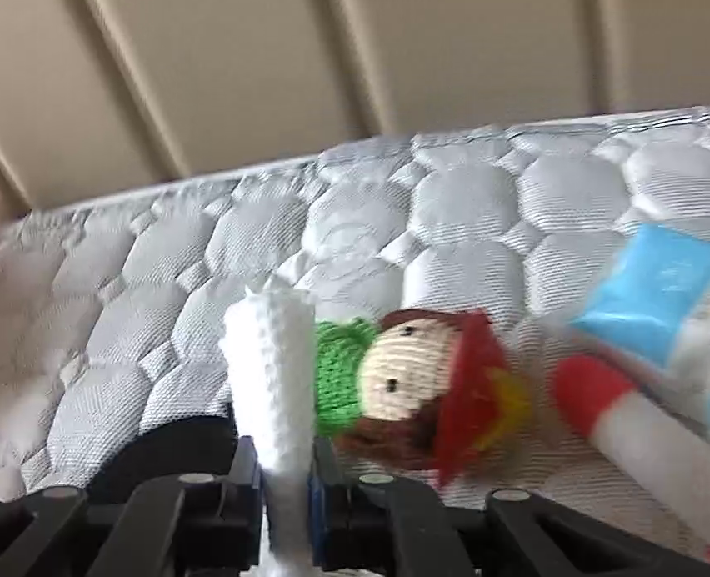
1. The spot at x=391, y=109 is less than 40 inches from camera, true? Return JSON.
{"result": true}
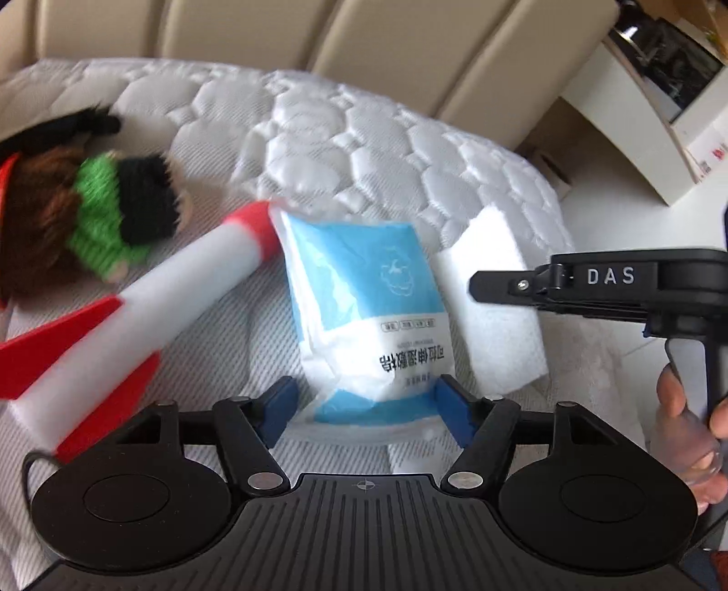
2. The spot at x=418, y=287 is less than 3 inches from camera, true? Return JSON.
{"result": false}
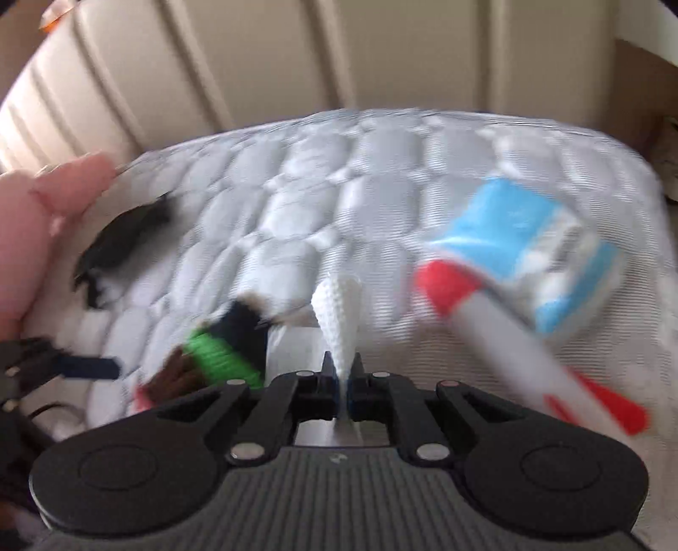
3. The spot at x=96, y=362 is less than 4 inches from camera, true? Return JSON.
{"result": false}
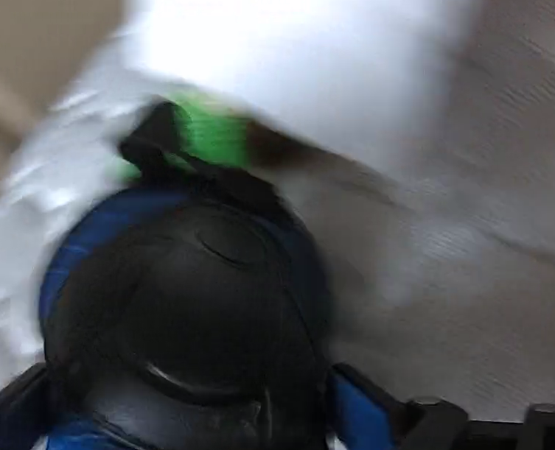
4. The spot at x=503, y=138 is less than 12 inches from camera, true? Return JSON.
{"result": true}
